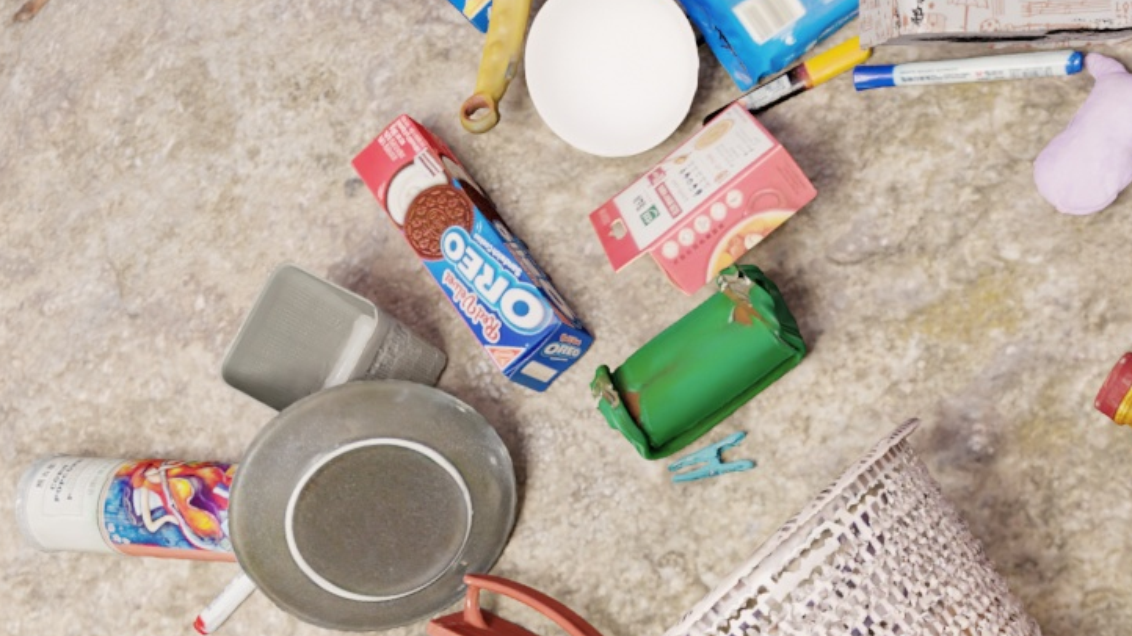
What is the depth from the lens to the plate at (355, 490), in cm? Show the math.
Edges: (229, 505), (518, 505)
Real span across the line of sight ≈ 18.1 cm
Apparent span = 518 - 229 = 289 px
Focal length ≈ 1440 px
Depth = focal length * real span / apparent span = 1440 * 18.1 / 289 = 90.2 cm
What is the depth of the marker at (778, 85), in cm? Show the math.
Edges: (706, 124), (862, 46)
Real span across the line of sight ≈ 11.7 cm
Apparent span = sqrt((862 - 706)^2 + (124 - 46)^2) = 174 px
Depth = focal length * real span / apparent span = 1440 * 11.7 / 174 = 96.8 cm
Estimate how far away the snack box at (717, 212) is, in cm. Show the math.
Edges: (613, 269), (779, 141)
Real span across the line of sight ≈ 13.3 cm
Apparent span = sqrt((779 - 613)^2 + (269 - 141)^2) = 210 px
Depth = focal length * real span / apparent span = 1440 * 13.3 / 210 = 91.2 cm
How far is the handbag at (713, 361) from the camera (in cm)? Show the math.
Edges: (612, 428), (785, 299)
Real span across the line of sight ≈ 13.2 cm
Apparent span = sqrt((785 - 612)^2 + (428 - 299)^2) = 216 px
Depth = focal length * real span / apparent span = 1440 * 13.2 / 216 = 88.0 cm
